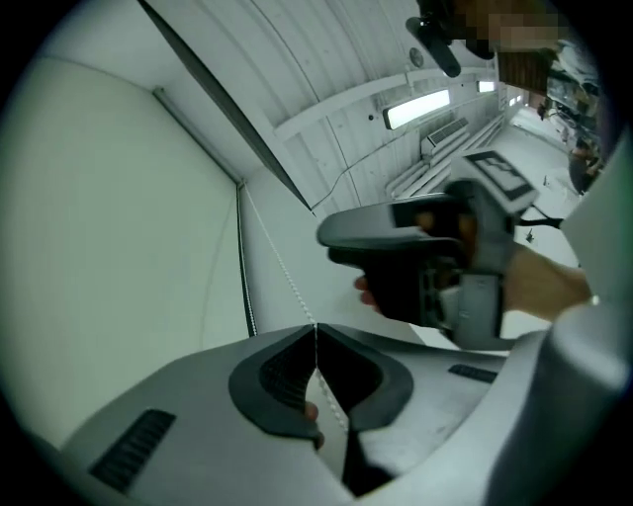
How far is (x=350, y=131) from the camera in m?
1.172

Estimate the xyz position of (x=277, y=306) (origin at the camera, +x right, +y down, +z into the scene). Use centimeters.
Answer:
(-8.8, 12.1, 32.0)

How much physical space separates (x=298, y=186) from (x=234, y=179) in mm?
530

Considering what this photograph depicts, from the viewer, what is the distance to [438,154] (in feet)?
4.678

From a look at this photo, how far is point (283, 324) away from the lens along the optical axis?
29.2 cm

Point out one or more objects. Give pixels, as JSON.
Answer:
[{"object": "dark side track", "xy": [243, 258]}, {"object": "bead chain", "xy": [293, 286]}]

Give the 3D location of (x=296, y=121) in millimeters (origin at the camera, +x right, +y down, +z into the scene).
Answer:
(-141, -917, 831)

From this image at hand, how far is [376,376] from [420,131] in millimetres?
2518

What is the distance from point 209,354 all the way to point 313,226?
0.376 meters

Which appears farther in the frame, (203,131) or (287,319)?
(203,131)

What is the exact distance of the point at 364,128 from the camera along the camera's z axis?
46.95 inches

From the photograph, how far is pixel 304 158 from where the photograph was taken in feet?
3.915

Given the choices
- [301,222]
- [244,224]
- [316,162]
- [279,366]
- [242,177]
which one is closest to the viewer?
[279,366]

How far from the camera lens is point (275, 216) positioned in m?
0.508

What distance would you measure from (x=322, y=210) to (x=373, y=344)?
58.30 inches

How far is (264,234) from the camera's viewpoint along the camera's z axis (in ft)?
1.555

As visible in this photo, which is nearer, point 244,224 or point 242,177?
point 244,224

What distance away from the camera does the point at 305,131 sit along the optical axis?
1039 millimetres
